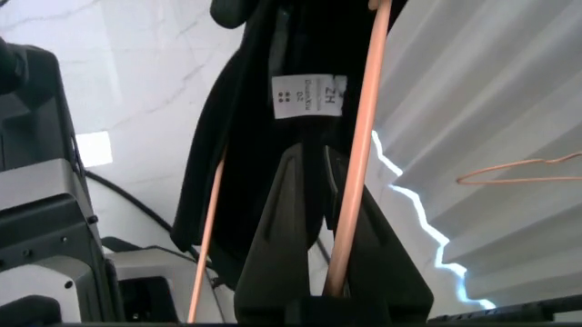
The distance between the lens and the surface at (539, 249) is 39 inches.
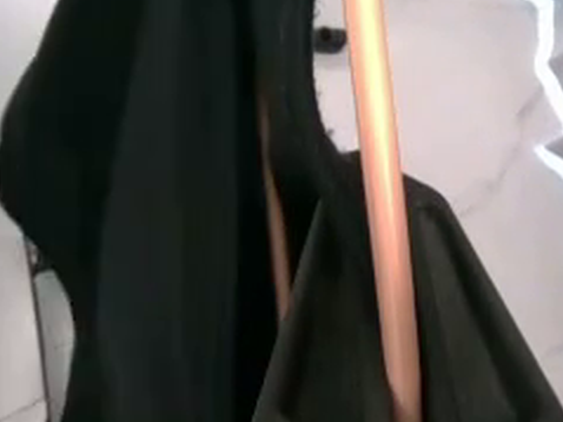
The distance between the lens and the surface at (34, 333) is 34 inches.
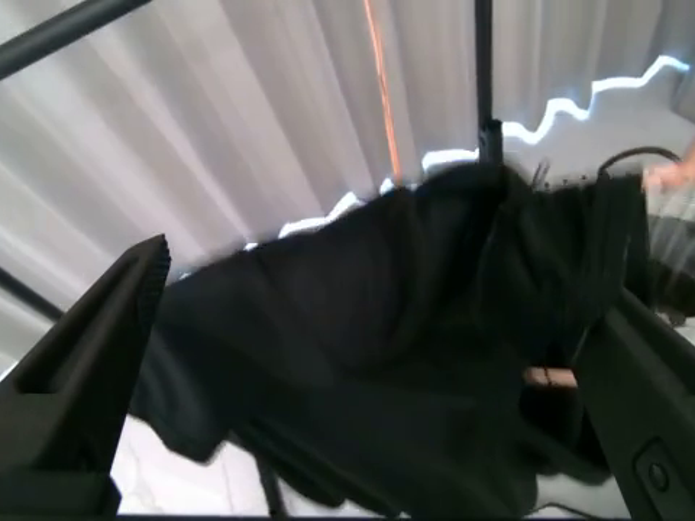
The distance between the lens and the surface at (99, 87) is 40 inches.
